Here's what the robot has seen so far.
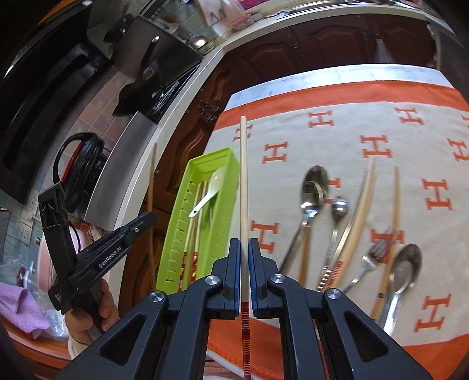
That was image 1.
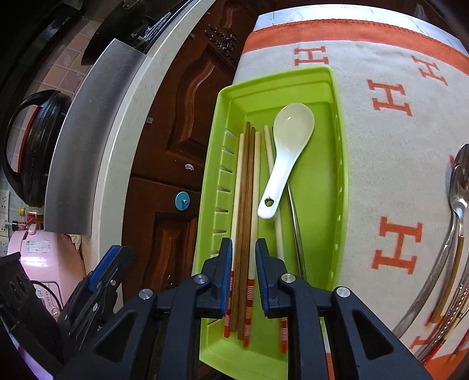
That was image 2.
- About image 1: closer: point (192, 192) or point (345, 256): point (345, 256)
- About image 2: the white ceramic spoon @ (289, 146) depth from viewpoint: 0.15 meters
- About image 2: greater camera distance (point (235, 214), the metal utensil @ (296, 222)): point (235, 214)
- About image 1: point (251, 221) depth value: 0.28 meters
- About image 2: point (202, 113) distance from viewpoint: 0.35 meters
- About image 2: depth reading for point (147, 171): 0.26 meters
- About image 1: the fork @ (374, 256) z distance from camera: 0.16 meters
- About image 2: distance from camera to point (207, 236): 0.16 meters
